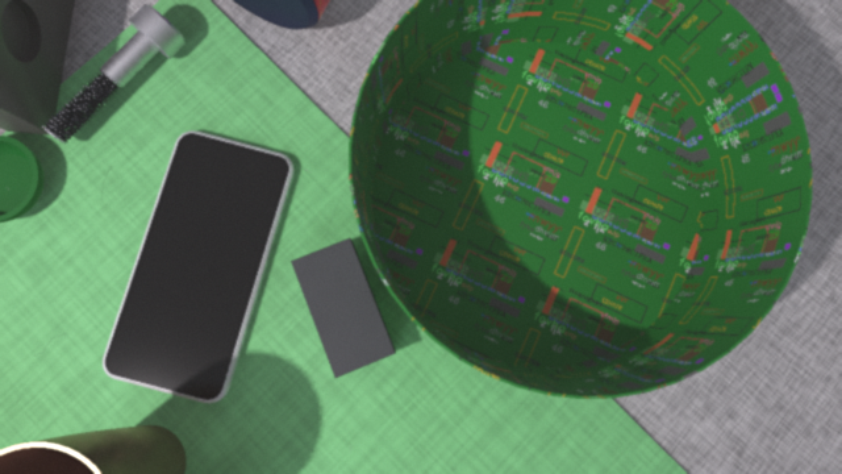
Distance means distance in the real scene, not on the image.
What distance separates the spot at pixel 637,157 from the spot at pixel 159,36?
about 29.9 centimeters
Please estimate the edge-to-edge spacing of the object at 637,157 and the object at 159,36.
about 13.1 centimeters
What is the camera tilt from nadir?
about 8 deg
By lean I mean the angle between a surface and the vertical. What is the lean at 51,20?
about 0 deg
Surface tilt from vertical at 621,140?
about 90 deg
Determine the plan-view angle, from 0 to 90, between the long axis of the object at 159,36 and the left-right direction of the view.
about 50 deg
